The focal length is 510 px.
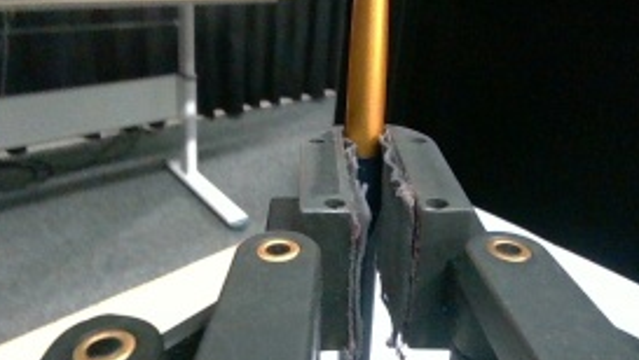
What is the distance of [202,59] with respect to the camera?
83.88 inches

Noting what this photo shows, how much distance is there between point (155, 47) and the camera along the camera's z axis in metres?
1.816

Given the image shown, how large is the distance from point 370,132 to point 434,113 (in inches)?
56.35

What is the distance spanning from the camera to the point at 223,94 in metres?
2.280

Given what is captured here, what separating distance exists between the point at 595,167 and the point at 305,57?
168.2 centimetres

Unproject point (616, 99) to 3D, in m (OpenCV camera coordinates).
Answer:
(0.623, -0.170, 1.056)

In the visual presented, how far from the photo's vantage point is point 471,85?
4.452 ft

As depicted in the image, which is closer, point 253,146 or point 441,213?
point 441,213

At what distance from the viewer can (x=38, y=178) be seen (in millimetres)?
1705

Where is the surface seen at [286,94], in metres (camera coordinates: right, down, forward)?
(-0.166, -0.436, 2.565)

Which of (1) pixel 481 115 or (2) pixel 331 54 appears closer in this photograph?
(1) pixel 481 115

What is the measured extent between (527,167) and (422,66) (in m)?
0.447

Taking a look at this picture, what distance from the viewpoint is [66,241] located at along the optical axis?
143.3cm

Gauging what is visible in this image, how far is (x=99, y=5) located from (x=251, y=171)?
100.2 cm

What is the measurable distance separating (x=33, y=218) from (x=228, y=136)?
0.870 meters

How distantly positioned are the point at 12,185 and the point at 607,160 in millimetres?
1710

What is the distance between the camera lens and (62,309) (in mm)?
1208

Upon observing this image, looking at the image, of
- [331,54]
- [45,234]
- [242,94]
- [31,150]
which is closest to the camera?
[45,234]

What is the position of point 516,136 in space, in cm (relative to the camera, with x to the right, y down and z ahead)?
(49.2, -10.9, 126.8)

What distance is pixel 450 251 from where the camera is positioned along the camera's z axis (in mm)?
78

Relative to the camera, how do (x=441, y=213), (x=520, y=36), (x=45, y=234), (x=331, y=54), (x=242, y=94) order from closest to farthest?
(x=441, y=213) → (x=520, y=36) → (x=45, y=234) → (x=242, y=94) → (x=331, y=54)

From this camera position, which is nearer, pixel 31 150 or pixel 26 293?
pixel 26 293

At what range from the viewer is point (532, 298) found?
0.207 feet
